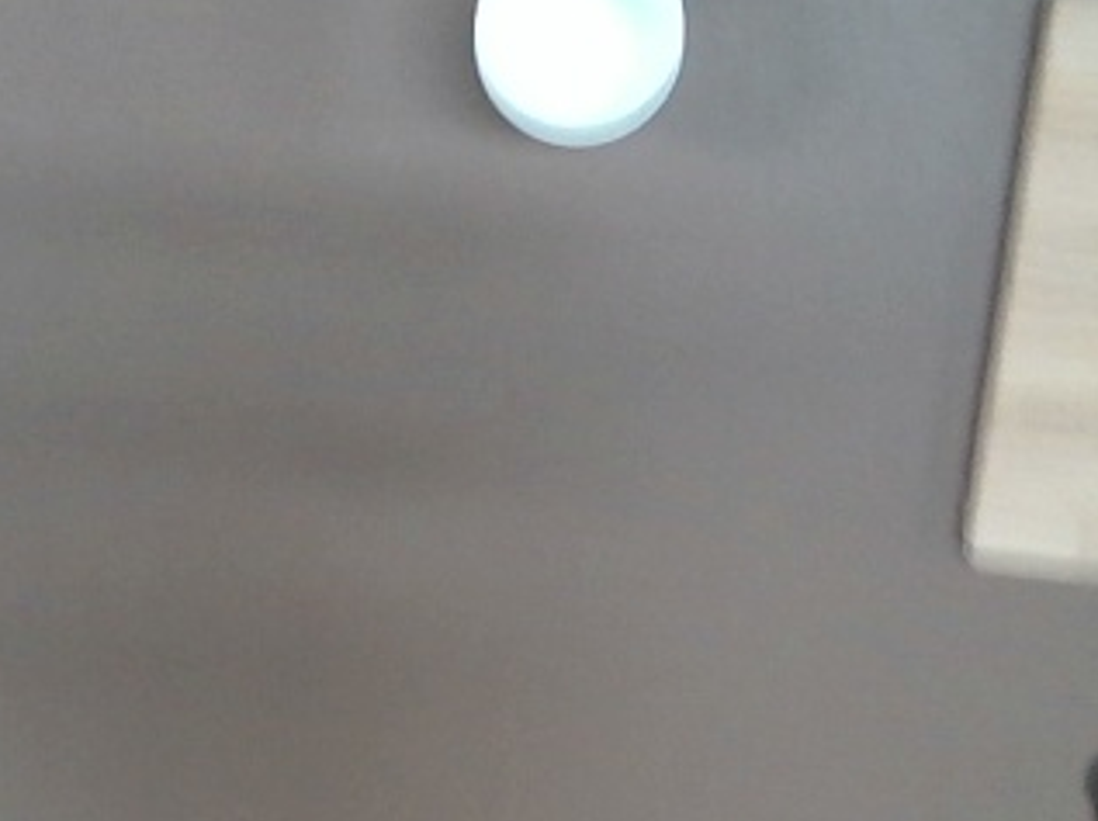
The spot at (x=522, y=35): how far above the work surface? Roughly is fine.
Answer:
2 inches
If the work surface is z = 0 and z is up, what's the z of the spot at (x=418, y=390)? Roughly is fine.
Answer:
0 inches
